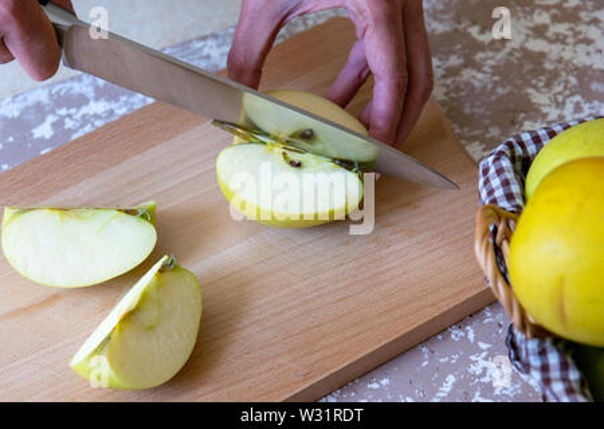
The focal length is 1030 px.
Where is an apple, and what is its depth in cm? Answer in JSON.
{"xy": [295, 168], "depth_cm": 47.1}
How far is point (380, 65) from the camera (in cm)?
48.7
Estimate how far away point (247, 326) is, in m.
0.456
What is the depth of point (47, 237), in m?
0.462
